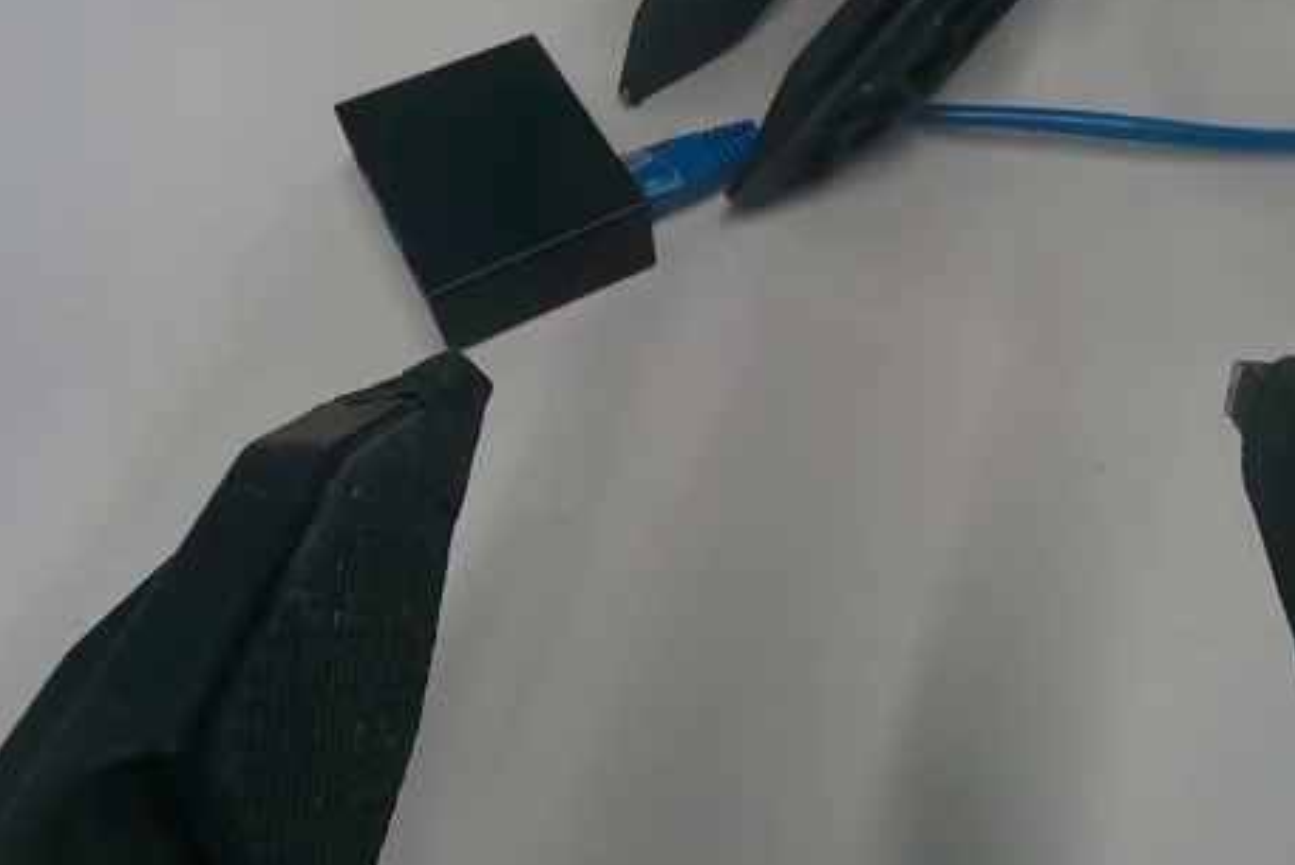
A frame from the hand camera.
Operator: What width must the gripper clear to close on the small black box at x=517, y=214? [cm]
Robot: 4.3 centimeters.
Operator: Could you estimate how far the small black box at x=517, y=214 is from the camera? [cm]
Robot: 20.8 centimeters.
